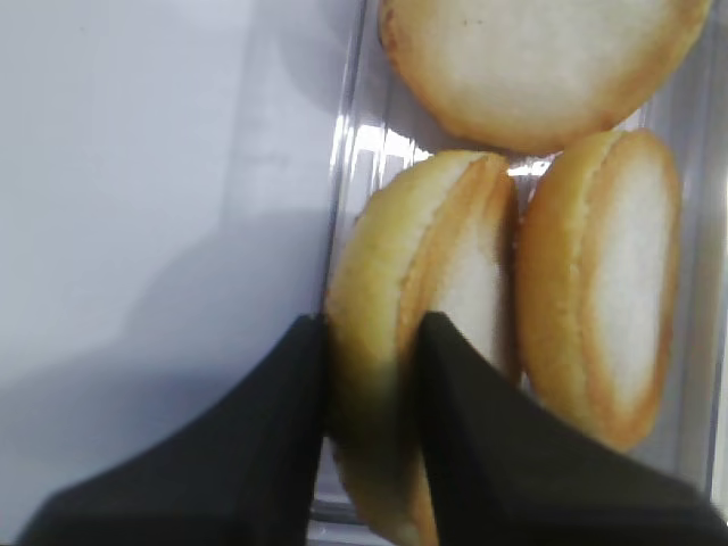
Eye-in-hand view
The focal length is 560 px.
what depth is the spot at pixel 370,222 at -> 0.116 metres
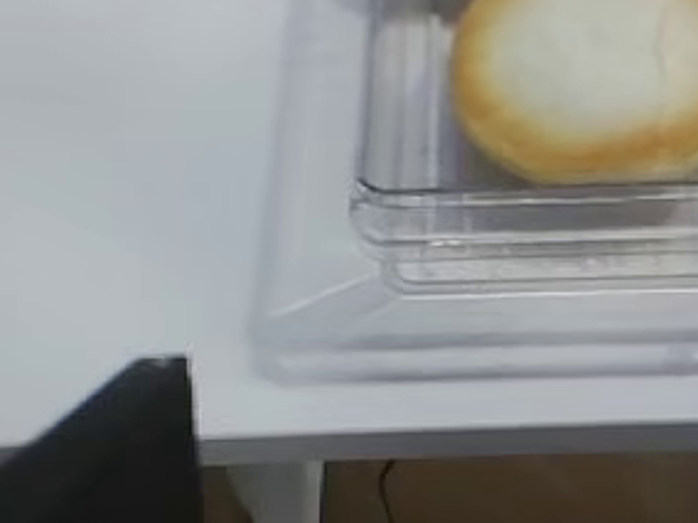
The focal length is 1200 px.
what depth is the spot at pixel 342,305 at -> 0.351 metres
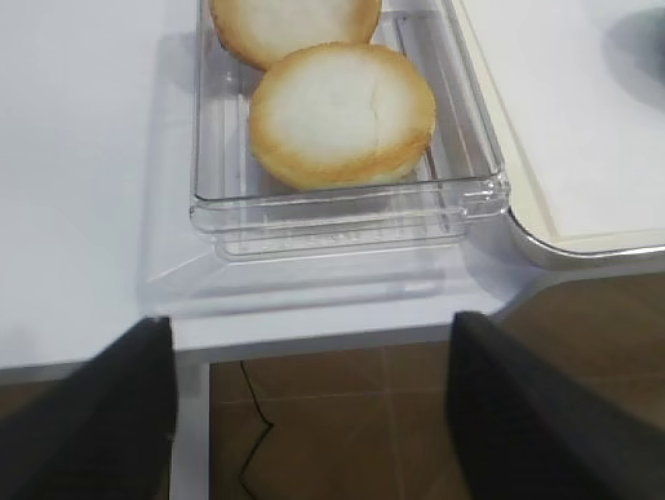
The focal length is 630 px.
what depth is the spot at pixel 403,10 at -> 0.406 metres
